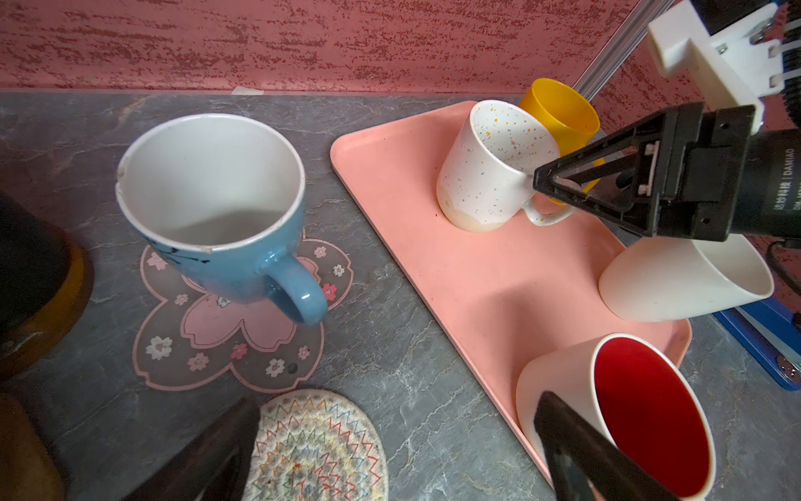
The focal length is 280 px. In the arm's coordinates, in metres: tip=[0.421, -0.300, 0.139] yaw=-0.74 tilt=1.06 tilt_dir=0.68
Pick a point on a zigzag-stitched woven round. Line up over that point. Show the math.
Zigzag-stitched woven round: at (316, 447)
Where the gripper would land: (350, 428)
Offset right in the picture ≈ -0.020 m
Offset up in the picture ≈ -0.010 m
Picture right, in the arm's axes = (cos(yaw), sin(yaw)) = (cos(-0.74), sin(-0.74)) = (0.738, -0.674)
Picture up, in the arm's axes = (-sin(yaw), cos(yaw)) = (0.674, 0.738)
Move = offset right × picture right + offset up × picture up = -0.020 × (0.738, -0.674) + (-0.010) × (0.674, 0.738) = (-0.022, 0.006) m
Target = tip + move = (0.421, -0.300) + (-0.022, 0.006) = (0.399, -0.294) m
Distance to move = √((-0.022)² + 0.006²) = 0.023 m
Lined up before moving (within 0.02 m)? 0.023 ≥ 0.02, so no
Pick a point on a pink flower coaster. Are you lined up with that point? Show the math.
Pink flower coaster: at (242, 342)
Where the gripper would land: (350, 428)
Offset right in the picture ≈ -0.081 m
Offset up in the picture ≈ 0.048 m
Picture right, in the arm's axes = (cos(yaw), sin(yaw)) = (cos(-0.74), sin(-0.74)) = (0.738, -0.674)
Picture up, in the arm's axes = (-sin(yaw), cos(yaw)) = (0.674, 0.738)
Move = offset right × picture right + offset up × picture up = -0.081 × (0.738, -0.674) + 0.048 × (0.674, 0.738) = (-0.027, 0.090) m
Target = tip + move = (0.421, -0.300) + (-0.027, 0.090) = (0.394, -0.210) m
Distance to move = √((-0.027)² + 0.090²) = 0.094 m
Lined up (within 0.02 m)? 0.094 ≥ 0.02, so no
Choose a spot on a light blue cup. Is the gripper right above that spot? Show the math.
Light blue cup: at (212, 208)
Where the gripper would land: (350, 428)
Offset right in the picture ≈ -0.107 m
Offset up in the picture ≈ 0.114 m
Picture right, in the arm's axes = (cos(yaw), sin(yaw)) = (cos(-0.74), sin(-0.74)) = (0.738, -0.674)
Picture up, in the arm's axes = (-sin(yaw), cos(yaw)) = (0.674, 0.738)
Move = offset right × picture right + offset up × picture up = -0.107 × (0.738, -0.674) + 0.114 × (0.674, 0.738) = (-0.002, 0.156) m
Target = tip + move = (0.421, -0.300) + (-0.002, 0.156) = (0.419, -0.144) m
Distance to move = √((-0.002)² + 0.156²) = 0.156 m
Lined up (within 0.02 m)? 0.156 ≥ 0.02, so no
